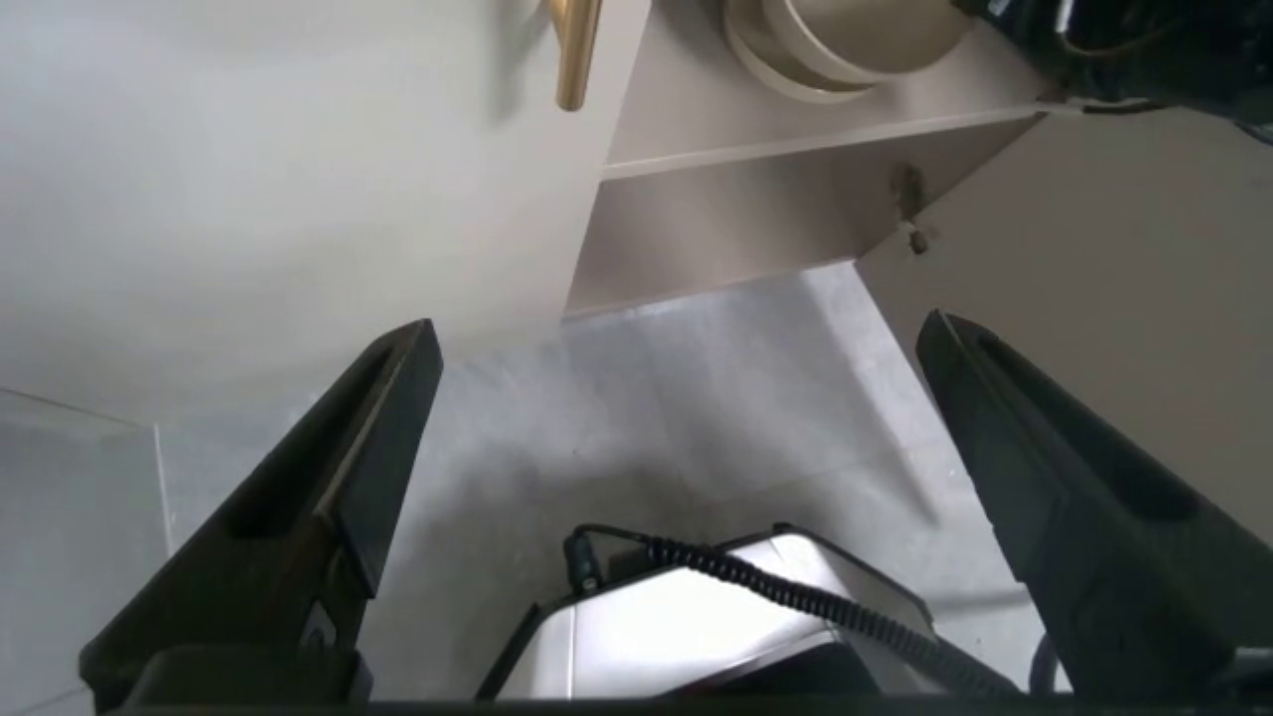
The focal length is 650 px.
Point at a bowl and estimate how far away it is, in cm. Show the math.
Position in the image: (864, 40)
Endpoints: (780, 41), (959, 41)
Apparent span = 959 - 780 = 179 px
Physical span ≈ 11.3 cm
Depth = focal length · physical span / apparent span = 650 · 11.3 / 179 = 41.0 cm
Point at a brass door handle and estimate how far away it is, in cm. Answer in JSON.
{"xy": [577, 50], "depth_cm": 24.0}
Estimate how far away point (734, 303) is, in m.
0.864
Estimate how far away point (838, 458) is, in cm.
84.5
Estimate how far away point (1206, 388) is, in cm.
48.1
